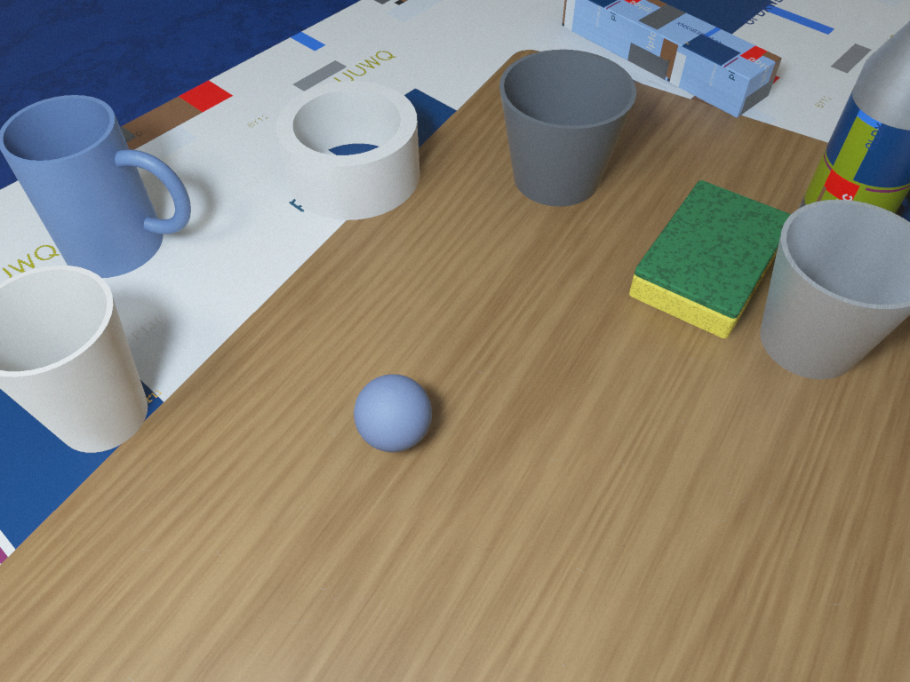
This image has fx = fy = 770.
shallower of the box near 678,50 and the sponge near 709,257 - The sponge.
the mug near 90,184/the point at 523,630 closer to camera - The point at 523,630.
depth to the point at 356,545 - 40 centimeters.
measured distance the sponge near 709,257 to the box near 678,50 - 23 centimeters.
real distance the mug near 90,184 to the point at 356,545 - 27 centimeters.
further back: the point at 155,54 or the point at 825,375 - The point at 155,54.
the point at 764,257 depth (from camera) - 49 centimeters.
